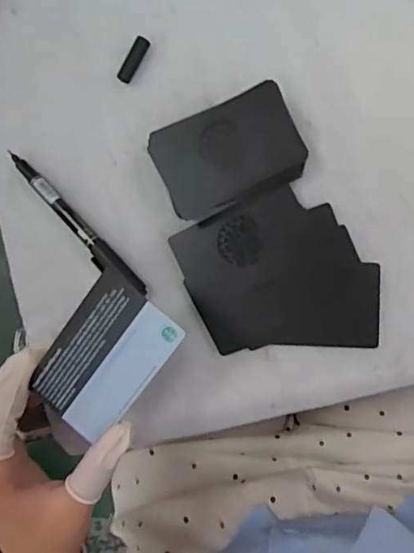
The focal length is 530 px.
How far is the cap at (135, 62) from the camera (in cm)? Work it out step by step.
Edges: (145, 37), (121, 82)
Actual span parallel to the image plane: about 3.3 cm
Apparent span = sqrt((145 - 121)^2 + (82 - 37)^2) = 51 px
Distance from the camera = focal length * actual span / apparent span = 530 * 3.3 / 51 = 34.3 cm
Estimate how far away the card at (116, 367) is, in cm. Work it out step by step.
Edges: (145, 298), (56, 413)
Actual span parallel to the image plane: about 7.7 cm
Apparent span = sqrt((145 - 56)^2 + (413 - 298)^2) = 145 px
Distance from the camera = focal length * actual span / apparent span = 530 * 7.7 / 145 = 28.1 cm
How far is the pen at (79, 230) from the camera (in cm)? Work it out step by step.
Edges: (9, 151), (143, 294)
Actual span parallel to the image plane: about 12.9 cm
Apparent span = sqrt((143 - 9)^2 + (294 - 151)^2) = 196 px
Distance from the camera = focal length * actual span / apparent span = 530 * 12.9 / 196 = 34.9 cm
